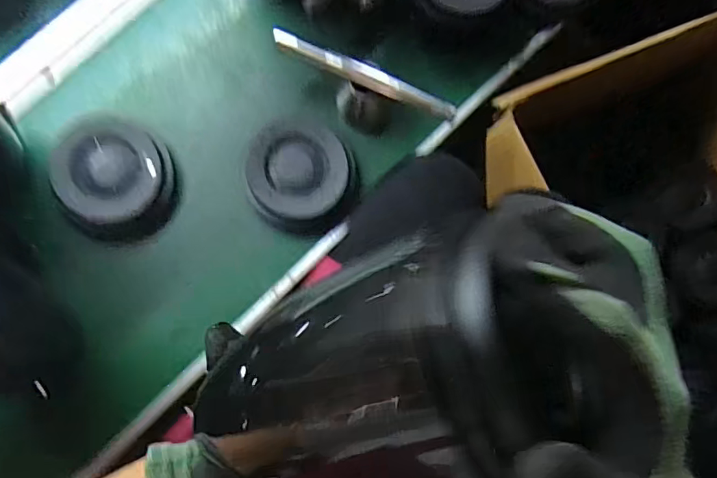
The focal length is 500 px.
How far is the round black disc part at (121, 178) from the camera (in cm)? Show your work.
Edge pixels: (48, 178), (178, 178)
Actual size ≈ 13.6 cm
Size in pixels = 178 - 48 = 130 px
Distance = focal length · actual size / size in pixels = 500 · 13.6 / 130 = 52.3 cm
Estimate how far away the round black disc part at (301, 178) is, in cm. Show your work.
Edge pixels: (301, 120), (301, 236)
Actual size ≈ 12.7 cm
Size in pixels = 236 - 120 = 116 px
Distance = focal length · actual size / size in pixels = 500 · 12.7 / 116 = 54.7 cm
